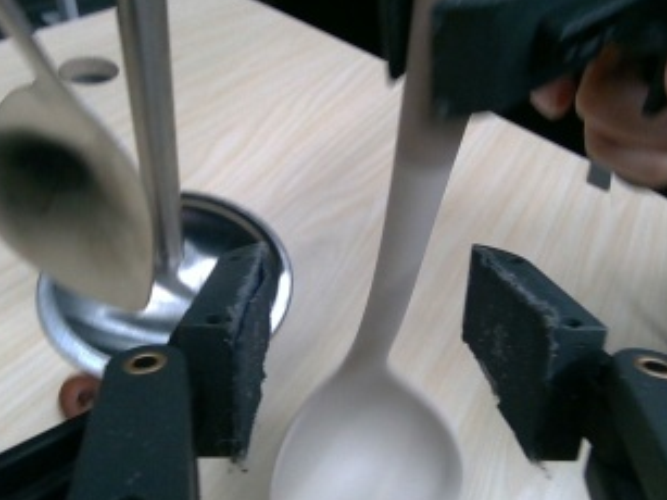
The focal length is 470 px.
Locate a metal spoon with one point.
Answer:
(64, 198)

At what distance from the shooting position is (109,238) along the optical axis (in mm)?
168

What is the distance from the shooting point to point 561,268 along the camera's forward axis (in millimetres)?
365

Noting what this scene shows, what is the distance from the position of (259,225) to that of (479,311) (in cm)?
24.9

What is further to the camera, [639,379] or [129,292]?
[129,292]

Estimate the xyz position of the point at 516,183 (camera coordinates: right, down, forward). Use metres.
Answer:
(0.164, -0.059, 0.425)

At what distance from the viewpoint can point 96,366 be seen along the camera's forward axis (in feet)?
0.797

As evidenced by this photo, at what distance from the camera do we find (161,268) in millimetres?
274

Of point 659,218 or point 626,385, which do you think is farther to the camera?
point 659,218

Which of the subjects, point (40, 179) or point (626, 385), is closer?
point (626, 385)

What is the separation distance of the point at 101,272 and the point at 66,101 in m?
0.065

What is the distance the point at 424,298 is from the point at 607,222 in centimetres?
20.8

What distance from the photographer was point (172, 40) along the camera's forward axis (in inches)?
18.88

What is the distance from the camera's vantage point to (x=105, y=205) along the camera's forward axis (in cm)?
16.1

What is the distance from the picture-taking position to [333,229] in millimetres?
347

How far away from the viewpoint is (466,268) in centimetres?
34.6

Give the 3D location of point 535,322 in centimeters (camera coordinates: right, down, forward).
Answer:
(3.3, 1.2, 7.7)

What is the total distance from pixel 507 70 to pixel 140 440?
0.289 ft
